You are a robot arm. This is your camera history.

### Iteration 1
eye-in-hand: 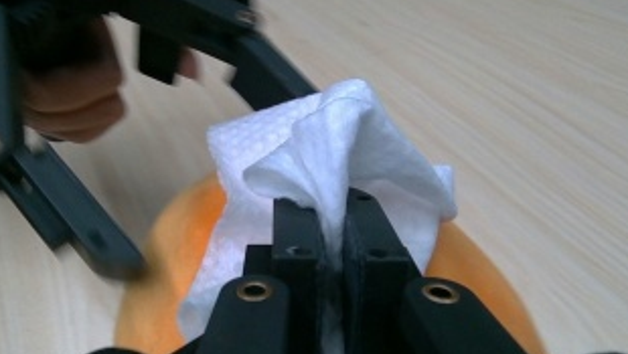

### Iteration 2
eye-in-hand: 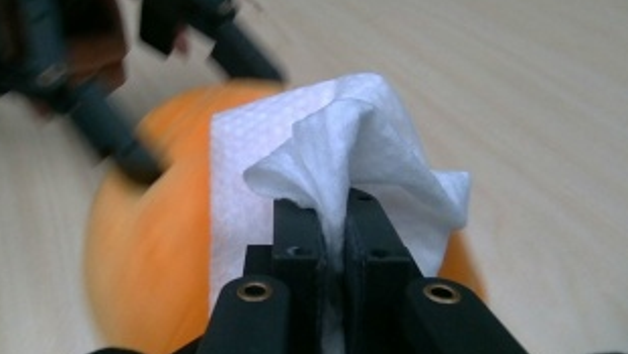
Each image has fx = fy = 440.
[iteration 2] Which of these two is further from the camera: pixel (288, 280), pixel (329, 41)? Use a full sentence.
In terms of distance to the camera, between pixel (288, 280) and pixel (329, 41) the larger belongs to pixel (329, 41).
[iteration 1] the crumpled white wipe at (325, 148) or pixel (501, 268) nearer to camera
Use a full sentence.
Comparing the crumpled white wipe at (325, 148) with pixel (501, 268), the nearer to the camera is the crumpled white wipe at (325, 148).
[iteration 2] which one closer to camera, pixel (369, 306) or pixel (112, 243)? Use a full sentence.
Between pixel (369, 306) and pixel (112, 243), the one that comes first in depth is pixel (369, 306).
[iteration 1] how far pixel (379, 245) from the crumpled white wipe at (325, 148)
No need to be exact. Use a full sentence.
The distance of pixel (379, 245) from the crumpled white wipe at (325, 148) is about 25 mm.
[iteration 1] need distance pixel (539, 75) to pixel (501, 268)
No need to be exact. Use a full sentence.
Between pixel (539, 75) and pixel (501, 268), the distance is 177 mm.
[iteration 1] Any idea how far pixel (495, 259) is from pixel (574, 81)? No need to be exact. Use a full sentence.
The 3D distance between pixel (495, 259) and pixel (574, 81) comes to 176 mm.
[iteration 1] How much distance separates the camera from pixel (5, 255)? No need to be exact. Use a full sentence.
From where the picture was taken, pixel (5, 255) is about 227 mm away.
